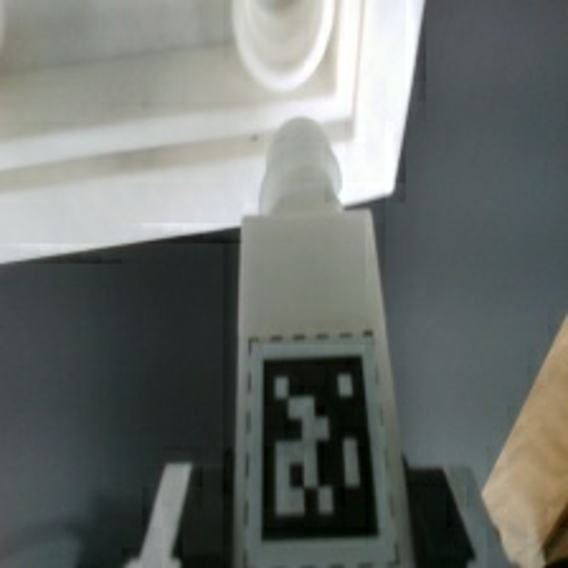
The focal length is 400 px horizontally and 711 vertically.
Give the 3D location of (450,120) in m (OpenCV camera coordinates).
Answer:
(0.078, -0.043, 0.195)

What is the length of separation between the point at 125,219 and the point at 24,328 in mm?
104

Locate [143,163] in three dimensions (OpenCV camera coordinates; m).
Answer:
(-0.053, -0.024, 0.147)

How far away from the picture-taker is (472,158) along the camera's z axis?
20.7 cm

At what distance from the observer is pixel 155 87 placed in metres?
0.15

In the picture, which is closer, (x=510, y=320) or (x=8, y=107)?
(x=8, y=107)

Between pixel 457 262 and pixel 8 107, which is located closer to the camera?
pixel 8 107

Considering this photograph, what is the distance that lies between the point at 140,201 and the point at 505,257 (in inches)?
8.20

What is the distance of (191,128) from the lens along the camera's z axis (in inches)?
5.68

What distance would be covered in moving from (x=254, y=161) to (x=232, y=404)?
0.14m

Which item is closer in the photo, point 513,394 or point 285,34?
point 285,34

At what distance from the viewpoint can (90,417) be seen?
0.26m

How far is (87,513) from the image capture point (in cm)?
31.3

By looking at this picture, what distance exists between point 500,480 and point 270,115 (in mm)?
1967

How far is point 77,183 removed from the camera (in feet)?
0.48

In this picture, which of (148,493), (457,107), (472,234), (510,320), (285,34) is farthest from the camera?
(148,493)

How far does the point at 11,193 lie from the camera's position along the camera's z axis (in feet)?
0.48

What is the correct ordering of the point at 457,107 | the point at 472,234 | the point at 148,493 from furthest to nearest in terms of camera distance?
the point at 148,493, the point at 472,234, the point at 457,107

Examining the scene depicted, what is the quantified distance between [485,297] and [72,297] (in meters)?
0.24

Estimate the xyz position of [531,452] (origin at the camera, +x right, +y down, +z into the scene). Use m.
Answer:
(1.058, 0.424, 1.748)

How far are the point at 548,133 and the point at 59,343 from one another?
270mm

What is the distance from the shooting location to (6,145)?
13.9cm

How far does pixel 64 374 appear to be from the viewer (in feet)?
0.78
